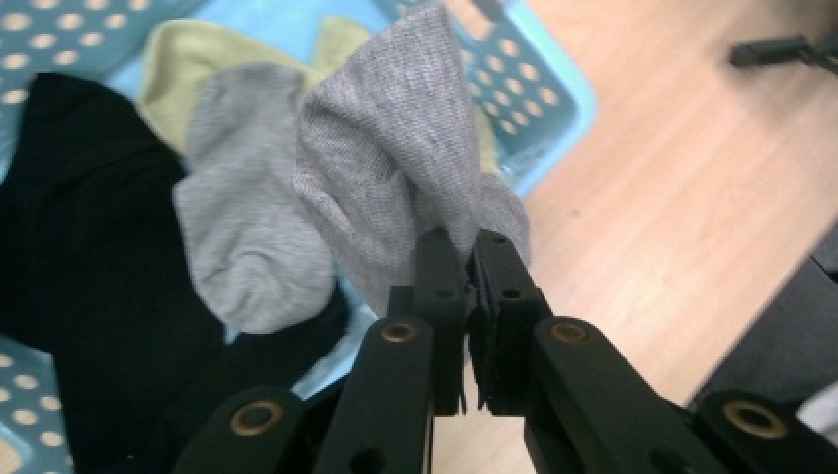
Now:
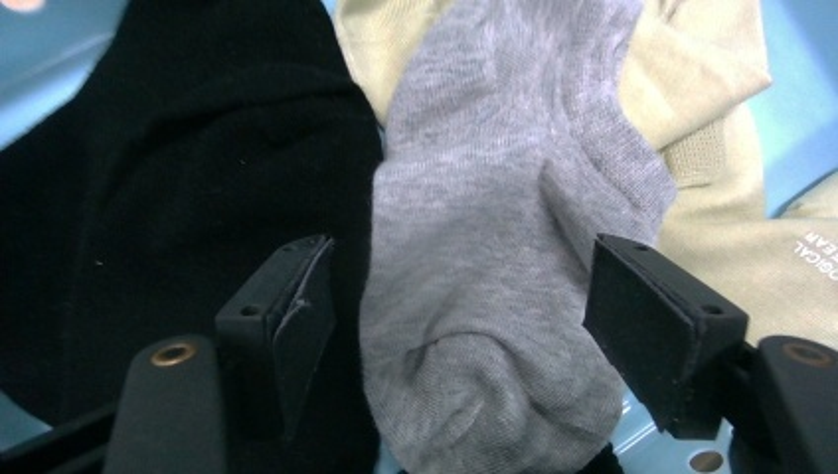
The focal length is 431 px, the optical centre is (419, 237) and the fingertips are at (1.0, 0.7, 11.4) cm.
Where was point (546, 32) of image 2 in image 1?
[260, 91]
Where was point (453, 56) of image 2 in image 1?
[208, 116]
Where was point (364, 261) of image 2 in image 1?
[178, 231]
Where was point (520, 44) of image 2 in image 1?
[246, 101]
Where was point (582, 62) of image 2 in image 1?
[277, 104]
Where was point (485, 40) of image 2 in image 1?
[224, 104]
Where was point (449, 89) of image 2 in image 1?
[212, 133]
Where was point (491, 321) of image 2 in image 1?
[256, 245]
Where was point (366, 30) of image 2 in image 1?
[163, 108]
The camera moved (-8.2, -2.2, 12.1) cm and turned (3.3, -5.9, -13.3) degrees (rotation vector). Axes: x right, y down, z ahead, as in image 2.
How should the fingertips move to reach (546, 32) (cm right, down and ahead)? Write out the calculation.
In image 1: (260, 91)
Lens distortion: small
Corrected for the turn = (260, 91) rotated by (-3.3, 5.9, 13.3) degrees = (344, 96)
Disparity in x = 344 − 546 = -202 px
Pixels from centre = 344 − 419 = -75 px
Depth = (focal length × move right − pixels from centre × move ahead) ÷ disparity = (431 × (-8.2) − (-75) × 12.1) ÷ (-202) = (-3534.2 − (-907.5)) ÷ (-202) = -2626.7 ÷ (-202) = 13.0 cm
Right of the camera = (x − centre x) × depth ÷ focal length = (546 − 419) × 13.0 ÷ 431 = 3.8 cm
Down from the camera = (y − centre y) × depth ÷ focal length = (32 − 237) × 13.0 ÷ 431 = -6.2 cm
From the fingertips = (right, down, depth) − fingertips = (3.8, -6.2, 13.0) − (1.0, 0.7, 11.4) = (2.8, -6.9, 1.6) cm
Would closing now pinch that exact spot? no
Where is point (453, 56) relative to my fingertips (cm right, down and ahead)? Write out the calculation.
In image 1: (208, 116)
Lens distortion: small
Corrected for the turn = (208, 116) rotated by (-3.3, 5.9, 13.3) degrees = (291, 109)
Disparity in x = 291 − 453 = -162 px
Pixels from centre = 291 − 419 = -128 px
Depth = (focal length × move right − pixels from centre × move ahead) ÷ disparity = (431 × (-8.2) − (-128) × 12.1) ÷ (-162) = (-3534.2 − (-1548.8)) ÷ (-162) = -1985.4 ÷ (-162) = 12.3 cm
Right of the camera = (x − centre x) × depth ÷ focal length = (453 − 419) × 12.3 ÷ 431 = 1.0 cm
Down from the camera = (y − centre y) × depth ÷ focal length = (56 − 237) × 12.3 ÷ 431 = -5.2 cm
From the fingertips = (right, down, depth) − fingertips = (1.0, -5.2, 12.3) − (1.0, 0.7, 11.4) = (0.0, -5.9, 0.9) cm
Would closing now pinch that exact spot? no
